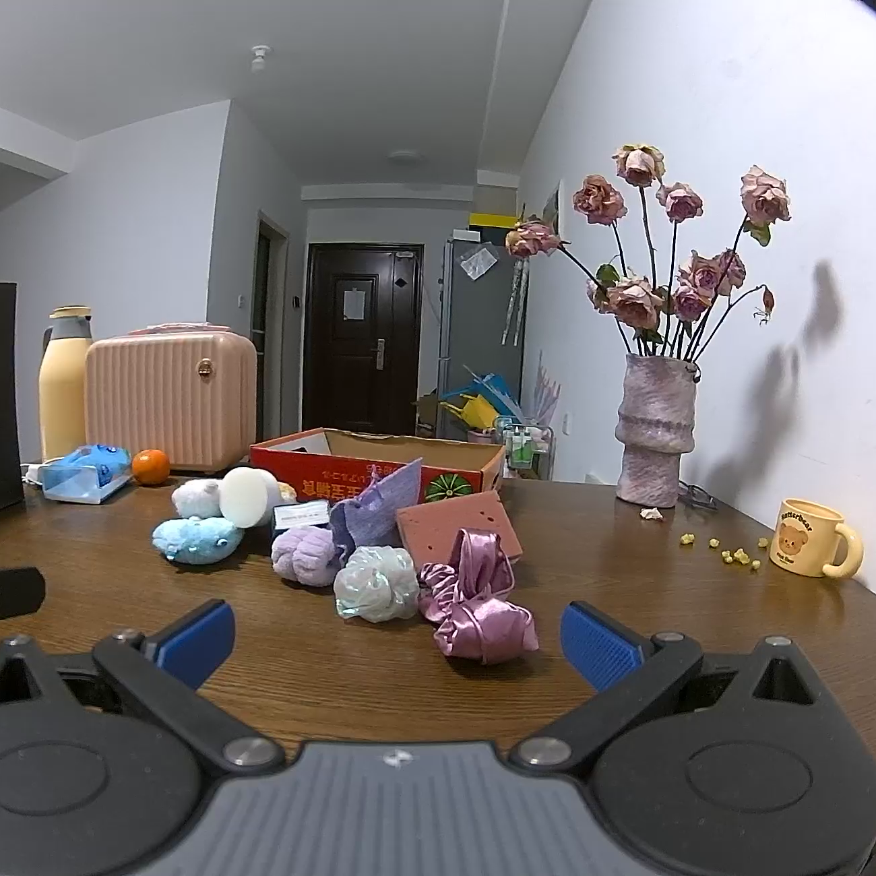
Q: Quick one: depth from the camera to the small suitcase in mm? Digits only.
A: 760
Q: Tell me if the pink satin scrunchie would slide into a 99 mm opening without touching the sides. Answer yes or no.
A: yes
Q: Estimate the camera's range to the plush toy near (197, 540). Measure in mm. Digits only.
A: 443
